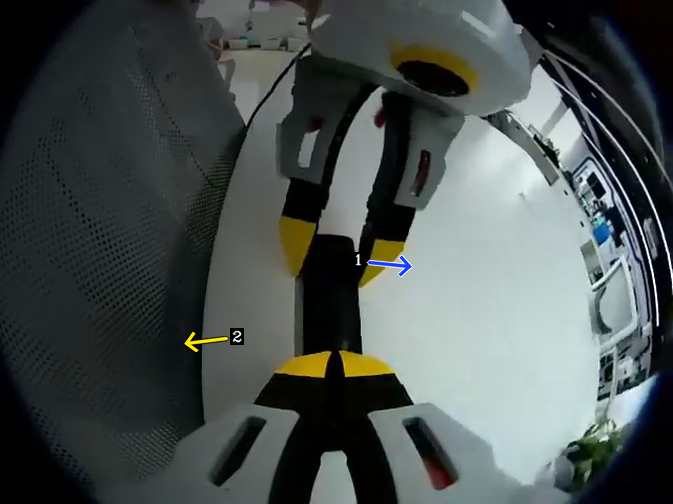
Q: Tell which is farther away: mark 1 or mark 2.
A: mark 1
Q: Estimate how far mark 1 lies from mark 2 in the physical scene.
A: 19.2 centimeters
